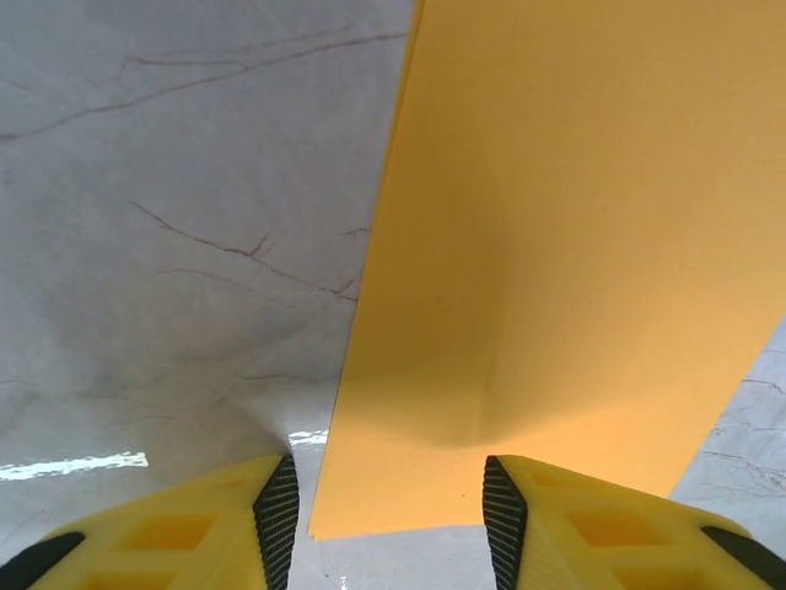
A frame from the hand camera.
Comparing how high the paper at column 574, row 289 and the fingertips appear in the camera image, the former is higher.
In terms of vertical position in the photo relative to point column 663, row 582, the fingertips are further up.
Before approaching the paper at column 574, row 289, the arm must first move 1.3 inches to the right and 1.4 inches up.
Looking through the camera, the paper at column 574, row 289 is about 3.4 inches away.
